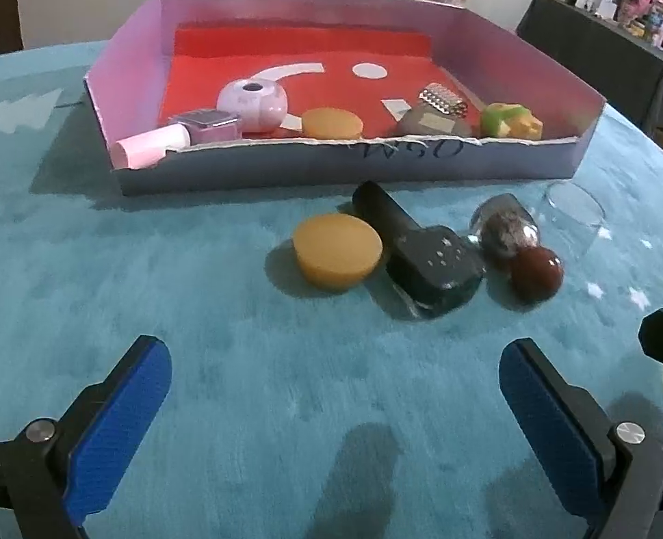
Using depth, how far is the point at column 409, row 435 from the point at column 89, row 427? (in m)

0.10

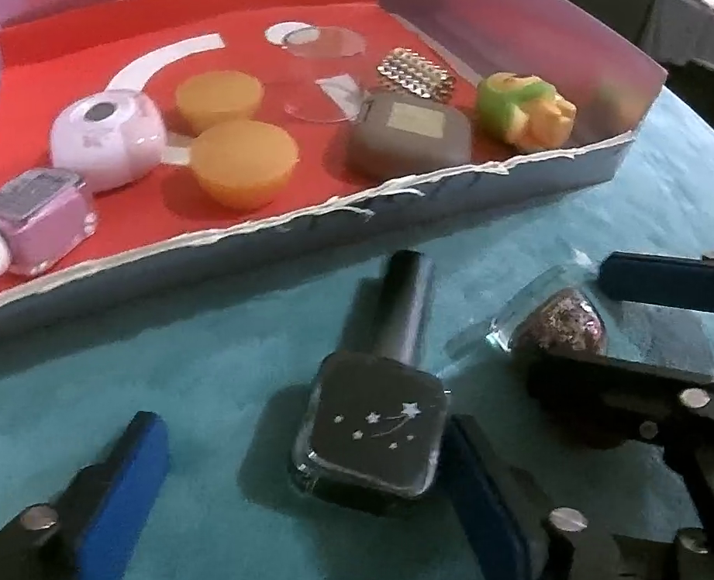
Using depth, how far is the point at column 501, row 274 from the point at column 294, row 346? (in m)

0.08

